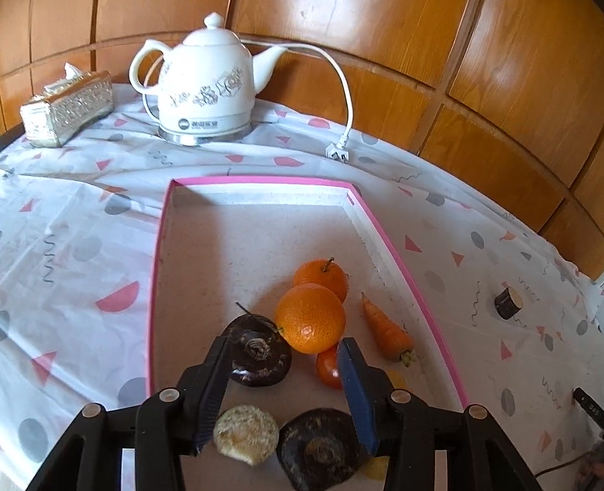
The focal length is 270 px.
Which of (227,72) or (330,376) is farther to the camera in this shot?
(227,72)

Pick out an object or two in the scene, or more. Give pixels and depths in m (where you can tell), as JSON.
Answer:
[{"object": "pink-rimmed tray", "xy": [160, 273], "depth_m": 0.167}, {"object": "carrot", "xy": [387, 329], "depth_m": 0.181}, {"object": "tissue box", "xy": [67, 108]}, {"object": "small red tomato", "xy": [328, 368], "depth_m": 0.148}, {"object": "white kettle", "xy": [209, 88], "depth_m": 0.298}]

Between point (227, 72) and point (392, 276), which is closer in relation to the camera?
point (392, 276)

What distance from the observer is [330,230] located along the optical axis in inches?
10.51

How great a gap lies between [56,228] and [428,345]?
1.168ft

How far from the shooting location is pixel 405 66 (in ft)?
1.18

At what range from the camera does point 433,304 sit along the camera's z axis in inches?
9.44

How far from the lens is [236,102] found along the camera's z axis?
0.33 meters

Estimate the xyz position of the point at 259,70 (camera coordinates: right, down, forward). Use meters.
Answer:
(-0.056, -0.256, 0.333)

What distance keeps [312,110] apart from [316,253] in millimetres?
329

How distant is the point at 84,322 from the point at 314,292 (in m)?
0.16

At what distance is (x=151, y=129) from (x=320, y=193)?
30.4cm

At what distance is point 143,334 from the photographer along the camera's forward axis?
5.96 inches

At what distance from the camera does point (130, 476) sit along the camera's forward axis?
0.280 ft

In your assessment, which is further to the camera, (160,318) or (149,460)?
(160,318)

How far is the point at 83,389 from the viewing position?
10.9 cm

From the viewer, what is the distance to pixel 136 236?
210 mm

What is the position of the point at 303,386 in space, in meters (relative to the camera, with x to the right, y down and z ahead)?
(0.002, 0.087, 0.153)
